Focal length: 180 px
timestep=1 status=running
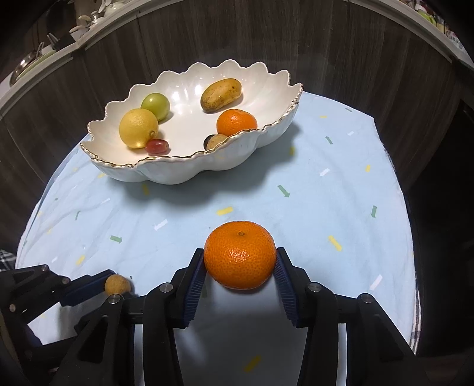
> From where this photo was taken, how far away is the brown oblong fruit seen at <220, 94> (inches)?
9.3 inches
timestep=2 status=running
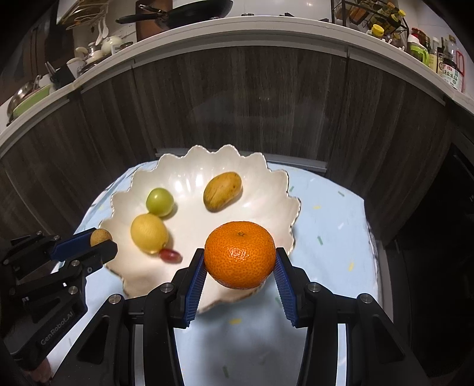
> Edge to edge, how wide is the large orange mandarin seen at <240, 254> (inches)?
1.7 inches
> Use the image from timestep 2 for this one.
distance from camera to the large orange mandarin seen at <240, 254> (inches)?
3.9 inches
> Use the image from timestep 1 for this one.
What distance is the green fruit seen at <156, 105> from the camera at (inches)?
8.8 inches
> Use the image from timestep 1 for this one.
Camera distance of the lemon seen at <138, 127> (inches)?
7.2 inches
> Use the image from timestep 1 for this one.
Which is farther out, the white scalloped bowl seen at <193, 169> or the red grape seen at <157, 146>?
The red grape
